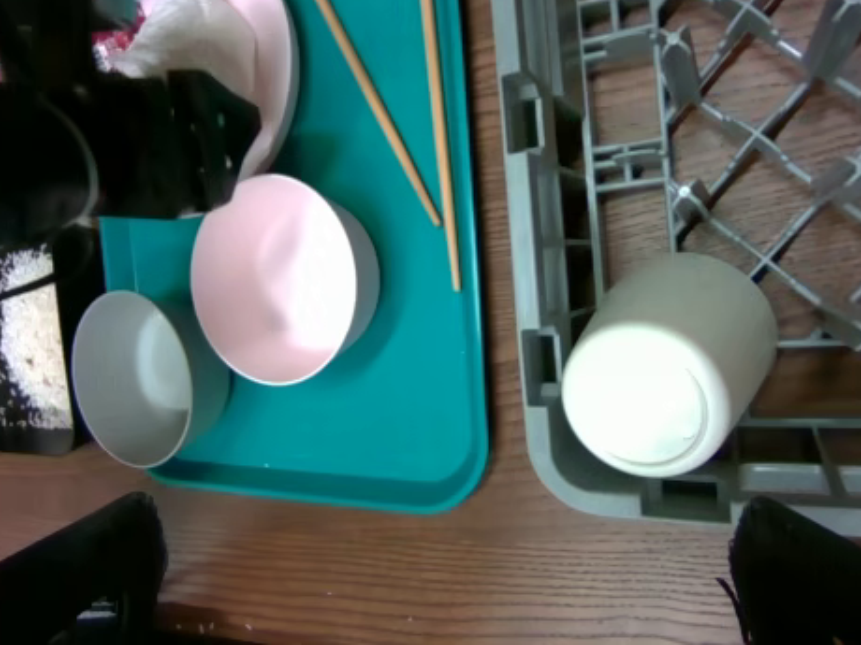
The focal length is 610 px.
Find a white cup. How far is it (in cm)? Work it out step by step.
Pixel: (672, 354)
Endpoints: (594, 318), (743, 410)
Span in the image = √((743 − 594)² + (410 − 318)²) = 175 px
Real span ≈ 5.7 cm
Distance from the camera = focal length × real span ÷ span in the image = 610 × 5.7 ÷ 175 = 19.9 cm
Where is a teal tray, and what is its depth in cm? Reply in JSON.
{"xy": [365, 438], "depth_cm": 38.3}
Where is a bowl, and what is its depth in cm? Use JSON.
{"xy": [287, 270], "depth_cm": 38.8}
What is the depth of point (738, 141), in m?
0.280
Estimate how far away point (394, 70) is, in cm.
35.2
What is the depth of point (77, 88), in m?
0.259
